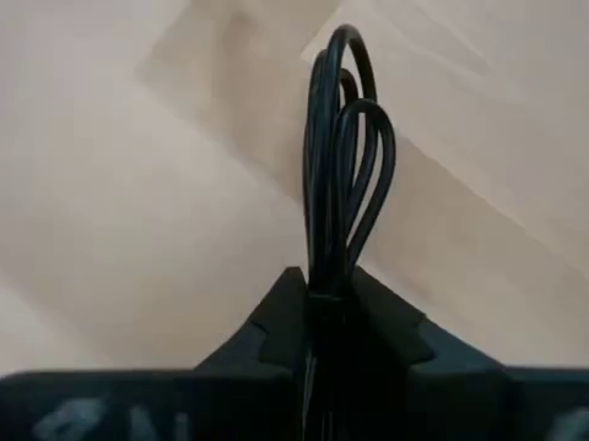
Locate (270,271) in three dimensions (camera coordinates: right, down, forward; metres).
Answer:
(-0.010, 0.020, 0.158)

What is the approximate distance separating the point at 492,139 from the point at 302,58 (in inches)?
3.39

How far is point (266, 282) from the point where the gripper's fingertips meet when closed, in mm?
52

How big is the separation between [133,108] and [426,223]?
127 millimetres

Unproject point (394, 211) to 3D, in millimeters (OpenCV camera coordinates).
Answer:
(41, -4, 162)

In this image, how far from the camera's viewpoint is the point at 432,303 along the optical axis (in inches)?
6.34

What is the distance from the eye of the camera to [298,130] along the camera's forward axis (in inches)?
6.36

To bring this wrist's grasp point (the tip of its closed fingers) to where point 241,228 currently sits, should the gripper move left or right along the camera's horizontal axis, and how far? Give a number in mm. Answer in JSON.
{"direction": "left", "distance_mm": 30}

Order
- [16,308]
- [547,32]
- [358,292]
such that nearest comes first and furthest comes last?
[358,292] < [16,308] < [547,32]

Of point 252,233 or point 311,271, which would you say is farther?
point 252,233

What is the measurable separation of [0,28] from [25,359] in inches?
5.19

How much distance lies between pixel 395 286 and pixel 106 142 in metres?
0.129

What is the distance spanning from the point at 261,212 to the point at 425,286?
0.072 meters

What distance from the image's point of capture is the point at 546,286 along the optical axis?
0.165 meters

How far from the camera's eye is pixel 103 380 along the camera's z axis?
0.109 feet

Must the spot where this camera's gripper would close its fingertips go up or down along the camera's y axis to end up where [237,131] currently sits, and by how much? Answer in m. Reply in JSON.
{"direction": "up", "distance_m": 0.055}

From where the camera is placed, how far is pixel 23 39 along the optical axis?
0.513 feet

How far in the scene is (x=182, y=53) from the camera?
16.0cm

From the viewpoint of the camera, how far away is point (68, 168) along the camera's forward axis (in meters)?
0.155

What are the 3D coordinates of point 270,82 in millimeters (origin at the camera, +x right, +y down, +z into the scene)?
(-10, -56, 162)

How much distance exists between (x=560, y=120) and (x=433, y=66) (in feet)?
0.193

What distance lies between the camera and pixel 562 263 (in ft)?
0.543

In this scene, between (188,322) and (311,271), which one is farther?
(188,322)

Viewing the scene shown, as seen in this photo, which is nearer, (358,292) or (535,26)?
(358,292)

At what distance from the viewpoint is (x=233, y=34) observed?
6.38 inches

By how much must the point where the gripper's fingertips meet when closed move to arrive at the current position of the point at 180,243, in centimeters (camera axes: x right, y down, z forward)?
(-5.3, -1.0, 4.7)

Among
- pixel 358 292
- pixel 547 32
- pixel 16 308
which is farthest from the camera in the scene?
pixel 547 32
